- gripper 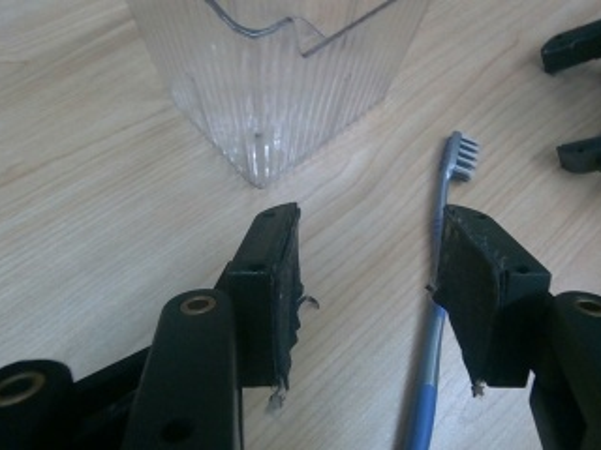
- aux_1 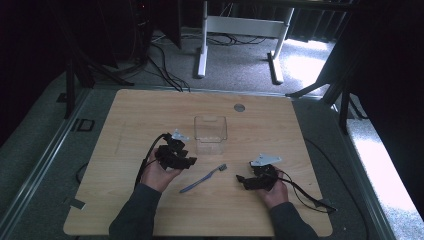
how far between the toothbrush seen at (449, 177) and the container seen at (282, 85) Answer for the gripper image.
113mm
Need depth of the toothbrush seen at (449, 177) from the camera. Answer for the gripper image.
211mm
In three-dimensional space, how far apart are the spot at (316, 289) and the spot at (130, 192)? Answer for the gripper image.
102mm
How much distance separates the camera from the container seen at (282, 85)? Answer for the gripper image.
140mm
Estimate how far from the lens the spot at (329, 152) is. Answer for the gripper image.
221mm
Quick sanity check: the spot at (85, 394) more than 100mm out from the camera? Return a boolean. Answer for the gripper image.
false
